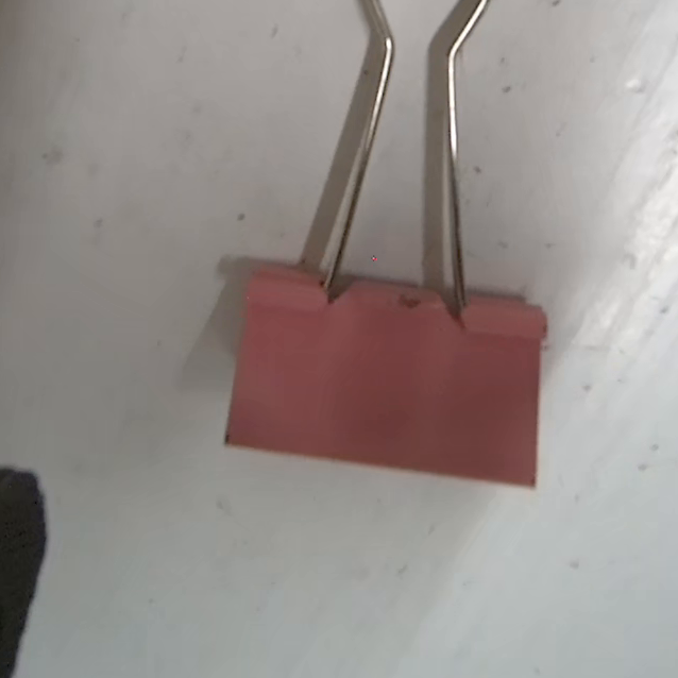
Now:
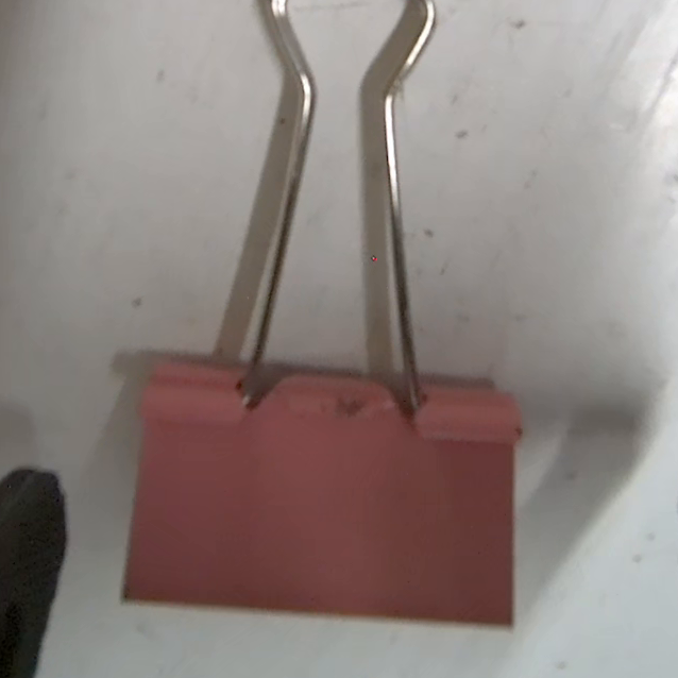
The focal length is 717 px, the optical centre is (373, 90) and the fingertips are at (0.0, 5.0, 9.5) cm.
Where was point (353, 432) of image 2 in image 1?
[412, 323]
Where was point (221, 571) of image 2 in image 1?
[303, 426]
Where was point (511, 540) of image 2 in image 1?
[536, 417]
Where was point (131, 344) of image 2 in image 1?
[233, 252]
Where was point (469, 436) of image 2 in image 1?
[505, 331]
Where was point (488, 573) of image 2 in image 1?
[516, 442]
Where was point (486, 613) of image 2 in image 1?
[513, 475]
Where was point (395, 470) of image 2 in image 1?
[444, 355]
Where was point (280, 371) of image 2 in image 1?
[352, 278]
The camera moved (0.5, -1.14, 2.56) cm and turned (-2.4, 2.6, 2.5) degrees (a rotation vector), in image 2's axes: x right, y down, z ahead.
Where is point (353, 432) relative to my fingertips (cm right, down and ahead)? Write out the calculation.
In image 1: (412, 323)
Lens distortion: small
Corrected for the turn = (412, 323) rotated by (2.4, -2.6, -2.5) degrees = (388, 289)
Parallax in y = 289 - 432 = -143 px
Pixels from centre = 289 - 90 = 199 px
Depth = (focal length * move down - pixels from centre * move ahead) / parallax = (717 * (-1.14) - 199 * 2.56) / (-143) = (-817.38 - 509.44) / (-143) = -1326.82 / (-143) = 9.3 cm
Right of the camera ~ -0.2 cm
Down from the camera ~ 4.2 cm
Offset = (right, down, depth) - fingertips = (-0.2, 4.2, 9.3) - (0.0, 5.0, 9.5) = (-0.2, -0.8, -0.2) cm
Is that point where the fingertips would close? yes
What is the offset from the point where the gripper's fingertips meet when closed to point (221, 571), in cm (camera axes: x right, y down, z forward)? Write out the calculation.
In image 1: (303, 426)
Lens distortion: small
Corrected for the turn = (303, 426) rotated by (2.4, -2.6, -2.5) degrees = (286, 395)
Parallax in y = 395 - 571 = -176 px
Pixels from centre = 395 - 90 = 305 px
Depth = (focal length * move down - pixels from centre * move ahead) / parallax = (717 * (-1.14) - 305 * 2.56) / (-176) = (-817.38 - 780.8) / (-176) = -1598.18 / (-176) = 9.1 cm
Right of the camera ~ -1.9 cm
Down from the camera ~ 5.7 cm
Offset = (right, down, depth) - fingertips = (-1.9, 5.7, 9.1) - (0.0, 5.0, 9.5) = (-1.9, 0.7, -0.4) cm
Is that point where the fingertips would close? yes
